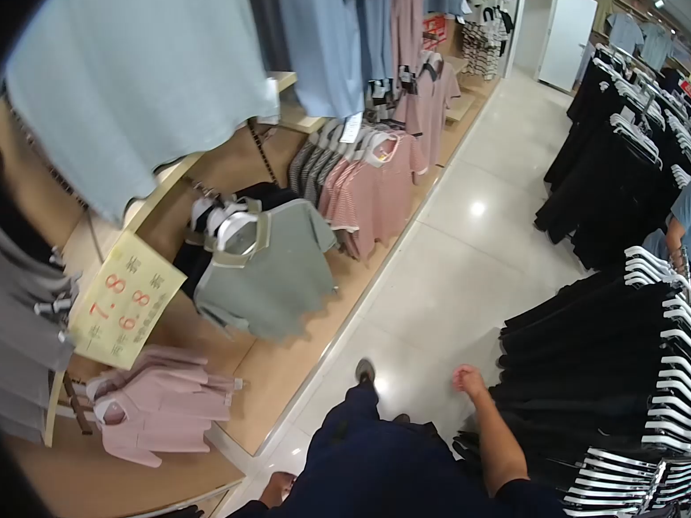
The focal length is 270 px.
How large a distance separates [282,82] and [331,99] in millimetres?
164

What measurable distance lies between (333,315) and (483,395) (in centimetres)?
112.3

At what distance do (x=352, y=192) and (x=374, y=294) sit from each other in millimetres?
812

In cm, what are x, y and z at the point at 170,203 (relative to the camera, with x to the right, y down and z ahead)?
(-54.2, -16.4, 69.2)

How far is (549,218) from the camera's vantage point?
1626 mm

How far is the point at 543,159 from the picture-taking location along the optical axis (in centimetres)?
198.8

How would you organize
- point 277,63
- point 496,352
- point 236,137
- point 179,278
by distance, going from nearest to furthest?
1. point 179,278
2. point 277,63
3. point 236,137
4. point 496,352

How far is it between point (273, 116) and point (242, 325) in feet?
2.187

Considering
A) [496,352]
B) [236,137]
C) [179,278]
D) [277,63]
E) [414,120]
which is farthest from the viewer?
[496,352]

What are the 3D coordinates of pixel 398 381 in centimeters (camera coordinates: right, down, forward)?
(29.6, 71.9, 144.8)

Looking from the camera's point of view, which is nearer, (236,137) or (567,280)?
(236,137)

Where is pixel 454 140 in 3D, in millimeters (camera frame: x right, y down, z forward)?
(983, -1099, 2178)

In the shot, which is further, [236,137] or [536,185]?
[536,185]

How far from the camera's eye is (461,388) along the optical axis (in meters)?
0.655

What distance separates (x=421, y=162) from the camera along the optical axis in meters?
1.315

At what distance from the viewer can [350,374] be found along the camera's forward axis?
4.830 feet

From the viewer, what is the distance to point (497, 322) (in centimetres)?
148.7

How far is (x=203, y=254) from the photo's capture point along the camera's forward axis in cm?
71.4

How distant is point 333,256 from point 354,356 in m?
0.616

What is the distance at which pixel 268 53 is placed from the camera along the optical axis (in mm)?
616

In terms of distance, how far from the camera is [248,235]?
2.245 feet

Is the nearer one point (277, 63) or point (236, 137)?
point (277, 63)

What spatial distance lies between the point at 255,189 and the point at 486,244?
1641 millimetres
